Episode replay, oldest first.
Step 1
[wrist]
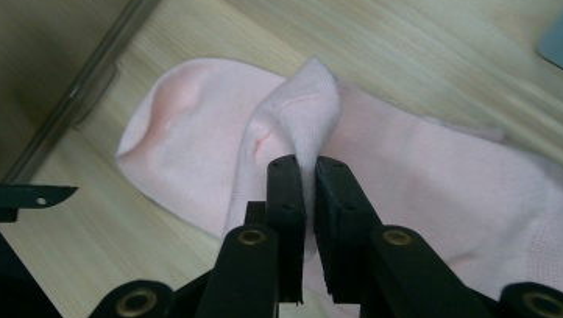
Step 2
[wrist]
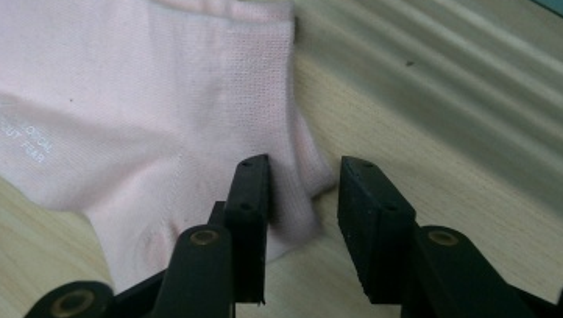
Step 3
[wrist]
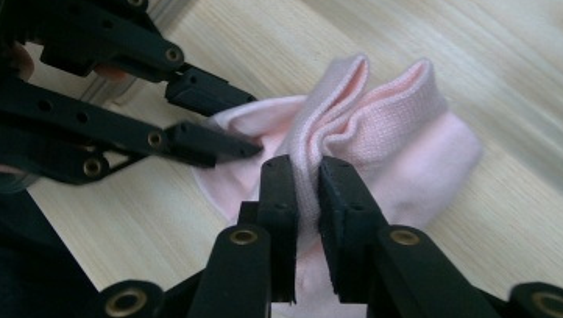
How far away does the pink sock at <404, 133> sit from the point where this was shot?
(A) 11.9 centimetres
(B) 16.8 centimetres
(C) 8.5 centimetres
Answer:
A
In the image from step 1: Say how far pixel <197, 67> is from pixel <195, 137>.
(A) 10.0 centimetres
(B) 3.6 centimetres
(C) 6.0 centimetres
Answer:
B
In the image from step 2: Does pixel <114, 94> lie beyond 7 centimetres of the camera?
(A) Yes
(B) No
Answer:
A
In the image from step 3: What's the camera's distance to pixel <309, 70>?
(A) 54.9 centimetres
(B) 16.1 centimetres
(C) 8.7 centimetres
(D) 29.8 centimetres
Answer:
B
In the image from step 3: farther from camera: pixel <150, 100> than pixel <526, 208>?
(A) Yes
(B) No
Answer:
A
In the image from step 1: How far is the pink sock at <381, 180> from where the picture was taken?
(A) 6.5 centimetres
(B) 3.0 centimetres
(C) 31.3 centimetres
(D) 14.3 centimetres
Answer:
D
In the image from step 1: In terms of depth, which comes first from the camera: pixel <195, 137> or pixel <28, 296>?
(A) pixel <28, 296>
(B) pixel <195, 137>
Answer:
B
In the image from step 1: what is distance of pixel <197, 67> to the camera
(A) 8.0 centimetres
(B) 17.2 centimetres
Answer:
B
